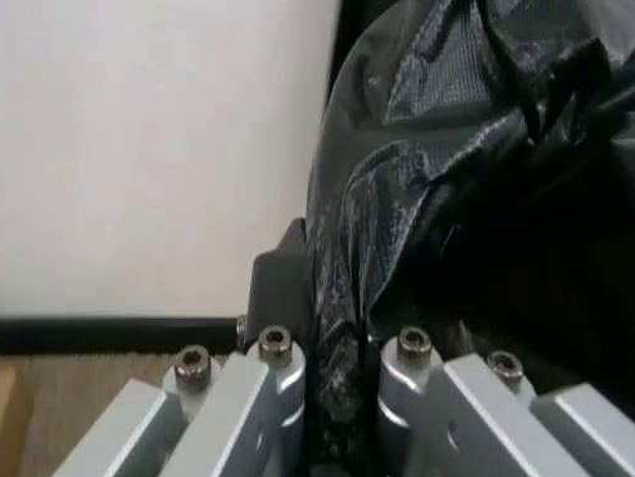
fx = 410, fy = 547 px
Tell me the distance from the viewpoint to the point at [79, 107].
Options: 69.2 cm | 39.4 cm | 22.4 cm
39.4 cm
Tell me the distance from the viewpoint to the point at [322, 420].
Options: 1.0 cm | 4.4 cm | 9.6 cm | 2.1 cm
9.6 cm
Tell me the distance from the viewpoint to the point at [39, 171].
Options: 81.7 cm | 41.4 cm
41.4 cm
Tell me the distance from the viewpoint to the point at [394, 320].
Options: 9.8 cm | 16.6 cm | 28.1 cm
9.8 cm
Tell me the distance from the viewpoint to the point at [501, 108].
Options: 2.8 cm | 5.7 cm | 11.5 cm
11.5 cm
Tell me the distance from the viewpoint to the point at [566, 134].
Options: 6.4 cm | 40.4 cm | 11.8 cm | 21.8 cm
11.8 cm
